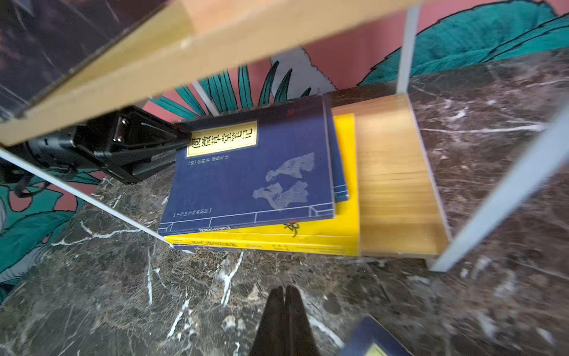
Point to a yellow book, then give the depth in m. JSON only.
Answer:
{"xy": [344, 216], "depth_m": 0.166}

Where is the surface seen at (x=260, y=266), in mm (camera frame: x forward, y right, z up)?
(238, -25, -92)

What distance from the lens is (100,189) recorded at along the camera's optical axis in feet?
1.61

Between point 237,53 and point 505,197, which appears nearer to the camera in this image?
point 237,53

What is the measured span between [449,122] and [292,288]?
0.29m

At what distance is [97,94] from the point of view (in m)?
0.08

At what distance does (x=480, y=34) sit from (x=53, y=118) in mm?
465

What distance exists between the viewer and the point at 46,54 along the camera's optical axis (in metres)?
0.11

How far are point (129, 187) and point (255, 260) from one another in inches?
14.88

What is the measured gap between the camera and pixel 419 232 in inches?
6.55

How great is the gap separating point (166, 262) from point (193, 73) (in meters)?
0.30

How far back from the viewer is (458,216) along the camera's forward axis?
0.644 feet

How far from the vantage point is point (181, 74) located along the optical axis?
0.233ft

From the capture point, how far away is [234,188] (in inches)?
7.84

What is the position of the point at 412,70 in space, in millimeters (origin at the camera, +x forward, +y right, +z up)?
(332, 218, 178)

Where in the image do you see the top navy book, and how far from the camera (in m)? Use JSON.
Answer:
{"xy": [255, 172], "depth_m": 0.199}

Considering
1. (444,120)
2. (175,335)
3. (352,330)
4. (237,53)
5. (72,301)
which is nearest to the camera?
(237,53)

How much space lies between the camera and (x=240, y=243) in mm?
190

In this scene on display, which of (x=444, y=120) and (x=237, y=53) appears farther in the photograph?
(x=444, y=120)
